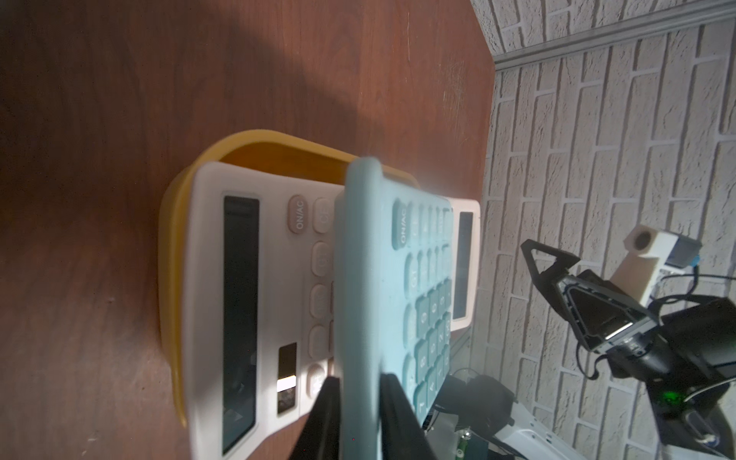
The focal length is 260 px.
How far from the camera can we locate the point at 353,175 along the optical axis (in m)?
0.074

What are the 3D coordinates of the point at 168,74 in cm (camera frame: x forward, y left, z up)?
(14.8, 11.1, 8.8)

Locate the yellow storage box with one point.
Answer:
(171, 246)

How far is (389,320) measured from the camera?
0.284ft

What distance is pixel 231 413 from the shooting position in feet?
0.353

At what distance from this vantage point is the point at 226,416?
0.347 ft

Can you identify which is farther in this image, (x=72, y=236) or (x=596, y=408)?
(x=596, y=408)

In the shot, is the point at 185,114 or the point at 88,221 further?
the point at 185,114

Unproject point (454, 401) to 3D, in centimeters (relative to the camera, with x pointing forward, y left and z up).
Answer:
(52.0, -18.6, -31.0)

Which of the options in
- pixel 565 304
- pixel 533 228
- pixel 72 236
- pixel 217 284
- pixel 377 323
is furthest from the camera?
pixel 533 228

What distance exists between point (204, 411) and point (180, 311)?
1.49 inches

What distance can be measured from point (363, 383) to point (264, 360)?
0.211ft

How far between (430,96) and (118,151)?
0.406m

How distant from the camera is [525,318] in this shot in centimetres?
73.1

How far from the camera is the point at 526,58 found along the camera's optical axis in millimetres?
692

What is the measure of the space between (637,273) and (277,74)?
1.569ft

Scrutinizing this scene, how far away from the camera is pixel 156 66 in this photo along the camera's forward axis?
143 mm

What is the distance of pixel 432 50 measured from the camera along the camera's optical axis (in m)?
0.403
